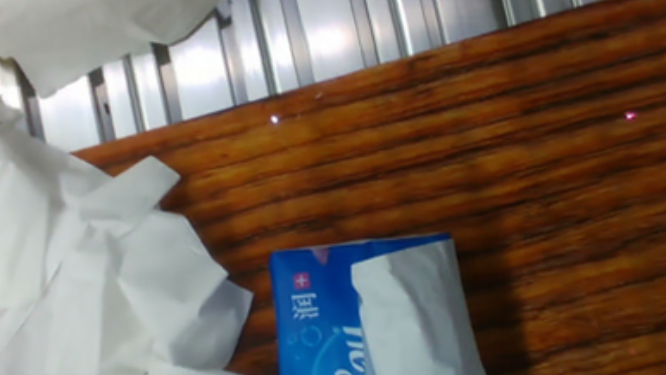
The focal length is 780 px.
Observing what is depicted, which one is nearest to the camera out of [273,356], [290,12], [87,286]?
[87,286]

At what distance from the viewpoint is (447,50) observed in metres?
0.455

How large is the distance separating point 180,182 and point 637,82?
26.7cm

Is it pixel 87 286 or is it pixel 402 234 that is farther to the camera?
pixel 402 234

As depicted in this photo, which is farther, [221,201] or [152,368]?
[221,201]

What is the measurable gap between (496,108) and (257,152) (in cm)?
13.9

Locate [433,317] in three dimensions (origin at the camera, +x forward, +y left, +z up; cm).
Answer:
(36.6, -4.7, -6.1)

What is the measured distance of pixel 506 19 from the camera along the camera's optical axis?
1.507ft

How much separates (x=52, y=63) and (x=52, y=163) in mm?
56

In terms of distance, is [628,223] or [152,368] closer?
[152,368]

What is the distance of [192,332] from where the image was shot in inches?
15.80

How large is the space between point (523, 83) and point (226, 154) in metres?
0.175

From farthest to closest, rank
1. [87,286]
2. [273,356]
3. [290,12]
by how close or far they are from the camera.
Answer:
[290,12], [273,356], [87,286]

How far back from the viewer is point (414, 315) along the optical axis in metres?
0.363

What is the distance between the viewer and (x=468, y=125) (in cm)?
44.9

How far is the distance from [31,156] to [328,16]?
18.6 cm

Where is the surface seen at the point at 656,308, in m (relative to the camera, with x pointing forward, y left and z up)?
(0.438, -0.179, -0.067)

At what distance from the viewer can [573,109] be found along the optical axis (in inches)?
17.78

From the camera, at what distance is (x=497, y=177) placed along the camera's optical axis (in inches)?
17.55

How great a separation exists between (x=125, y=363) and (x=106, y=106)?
14.7 cm

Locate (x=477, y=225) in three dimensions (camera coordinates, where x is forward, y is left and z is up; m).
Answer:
(0.442, -0.081, -0.022)

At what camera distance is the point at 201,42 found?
45.4 cm

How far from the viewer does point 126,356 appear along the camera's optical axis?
40.6cm
